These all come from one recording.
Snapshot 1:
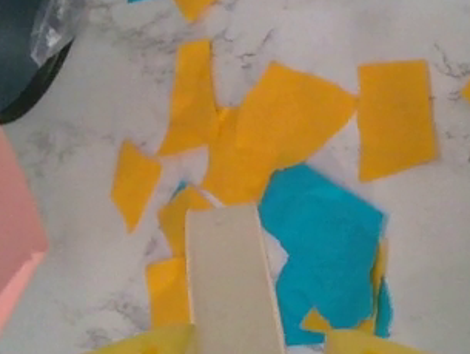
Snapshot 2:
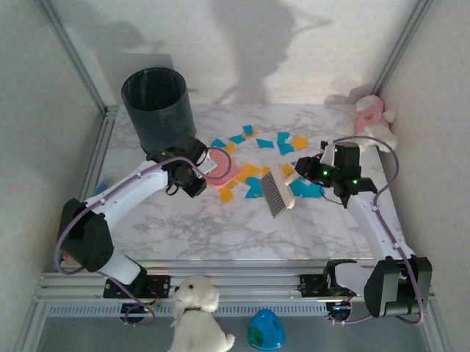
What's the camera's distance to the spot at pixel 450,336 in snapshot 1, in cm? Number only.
25.8
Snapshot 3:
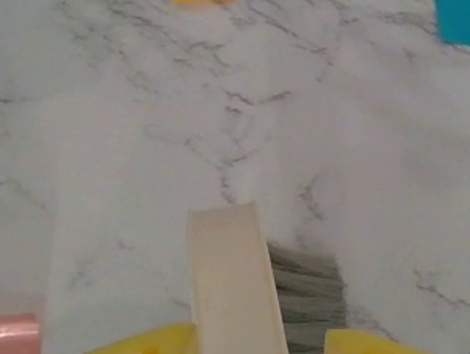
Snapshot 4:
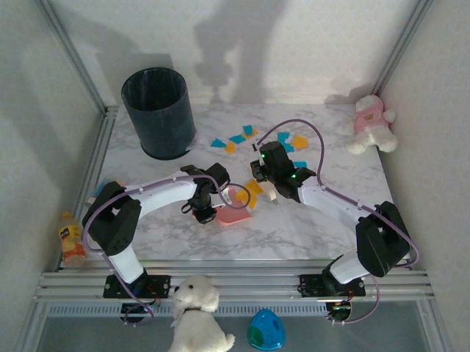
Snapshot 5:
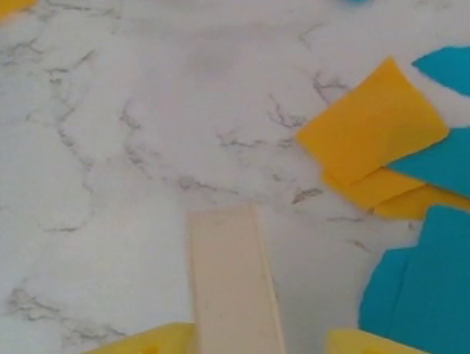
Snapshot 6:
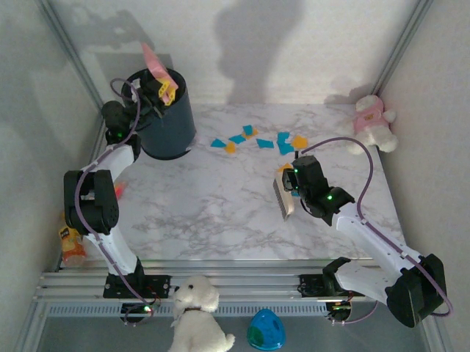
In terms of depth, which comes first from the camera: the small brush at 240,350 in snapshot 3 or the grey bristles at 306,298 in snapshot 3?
small brush
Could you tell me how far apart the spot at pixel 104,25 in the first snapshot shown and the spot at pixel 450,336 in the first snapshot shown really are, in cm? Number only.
35.0
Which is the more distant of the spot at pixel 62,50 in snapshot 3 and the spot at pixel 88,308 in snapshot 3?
spot at pixel 62,50 in snapshot 3
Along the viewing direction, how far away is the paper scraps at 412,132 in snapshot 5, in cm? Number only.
28.0
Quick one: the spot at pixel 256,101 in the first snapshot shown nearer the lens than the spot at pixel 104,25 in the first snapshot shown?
Yep.
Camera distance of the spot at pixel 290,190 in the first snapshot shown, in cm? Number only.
32.7
